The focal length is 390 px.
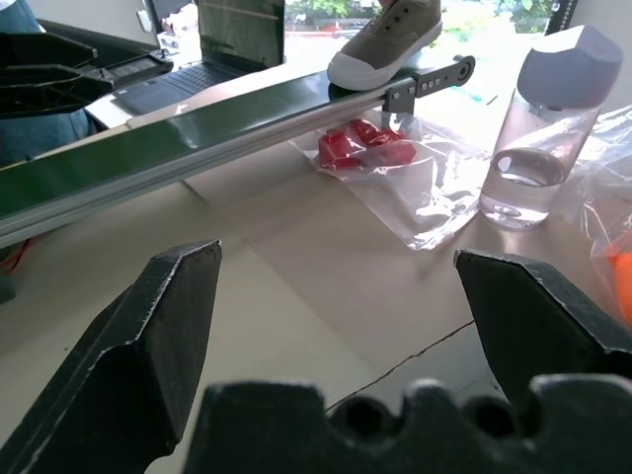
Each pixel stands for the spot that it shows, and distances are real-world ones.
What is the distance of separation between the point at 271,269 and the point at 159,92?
63.8 centimetres

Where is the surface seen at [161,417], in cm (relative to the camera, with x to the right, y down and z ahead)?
(-2.4, 2.9, 6.3)

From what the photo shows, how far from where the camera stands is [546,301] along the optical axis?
67 mm

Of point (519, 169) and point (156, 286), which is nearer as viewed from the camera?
point (156, 286)

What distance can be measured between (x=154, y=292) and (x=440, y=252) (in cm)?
29.0

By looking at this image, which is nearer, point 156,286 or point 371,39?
point 156,286

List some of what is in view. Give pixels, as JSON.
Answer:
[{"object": "clear bottle", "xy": [548, 127]}]

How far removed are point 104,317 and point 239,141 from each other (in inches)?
12.68

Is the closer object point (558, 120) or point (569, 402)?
point (569, 402)

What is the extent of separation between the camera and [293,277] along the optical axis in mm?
315

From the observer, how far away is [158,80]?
854mm

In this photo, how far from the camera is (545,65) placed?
0.268 metres

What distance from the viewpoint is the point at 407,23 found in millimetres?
421

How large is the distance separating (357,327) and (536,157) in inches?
7.53

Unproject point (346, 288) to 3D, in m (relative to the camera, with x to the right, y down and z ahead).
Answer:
(0.026, 0.040, 0.301)

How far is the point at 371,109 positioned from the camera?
440mm

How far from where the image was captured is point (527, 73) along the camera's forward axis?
28.1cm

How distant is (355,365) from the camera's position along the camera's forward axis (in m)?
0.251
